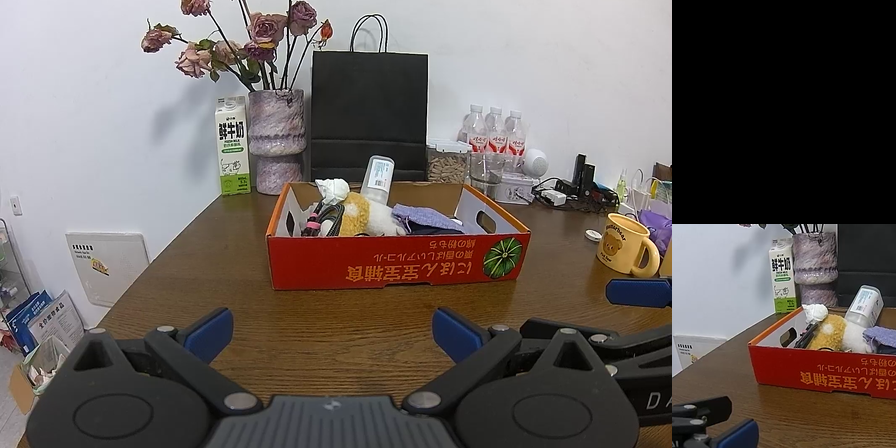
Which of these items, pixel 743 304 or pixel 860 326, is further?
pixel 743 304

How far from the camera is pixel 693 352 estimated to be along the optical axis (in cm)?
133.9

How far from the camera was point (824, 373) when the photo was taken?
1.212 feet

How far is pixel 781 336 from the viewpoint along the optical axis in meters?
0.50

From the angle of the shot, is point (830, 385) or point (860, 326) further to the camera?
point (860, 326)

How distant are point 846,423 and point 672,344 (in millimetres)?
1343

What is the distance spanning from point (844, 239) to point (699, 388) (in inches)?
19.80

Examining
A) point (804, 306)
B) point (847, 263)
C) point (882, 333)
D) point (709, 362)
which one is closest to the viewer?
point (882, 333)

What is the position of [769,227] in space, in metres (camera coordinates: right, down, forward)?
(-0.066, -0.380, 0.886)

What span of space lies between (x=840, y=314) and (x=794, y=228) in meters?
0.33

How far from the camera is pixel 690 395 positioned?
44.5 centimetres

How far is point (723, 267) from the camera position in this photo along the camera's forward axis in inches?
41.46

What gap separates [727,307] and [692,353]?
39.8 cm

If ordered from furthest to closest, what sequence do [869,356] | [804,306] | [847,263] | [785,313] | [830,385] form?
1. [785,313]
2. [847,263]
3. [804,306]
4. [830,385]
5. [869,356]

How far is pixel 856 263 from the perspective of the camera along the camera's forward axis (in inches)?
26.15

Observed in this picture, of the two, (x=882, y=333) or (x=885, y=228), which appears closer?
(x=882, y=333)

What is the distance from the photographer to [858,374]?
34.5cm

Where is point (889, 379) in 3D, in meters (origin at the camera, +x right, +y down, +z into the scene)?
(0.138, 0.057, 0.326)

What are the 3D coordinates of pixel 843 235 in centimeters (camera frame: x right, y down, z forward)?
(14.6, -27.1, 65.6)

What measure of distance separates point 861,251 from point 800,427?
499 millimetres

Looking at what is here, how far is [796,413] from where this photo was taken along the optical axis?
35.1cm

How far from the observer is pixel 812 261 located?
28.01 inches

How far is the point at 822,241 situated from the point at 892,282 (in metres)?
0.22
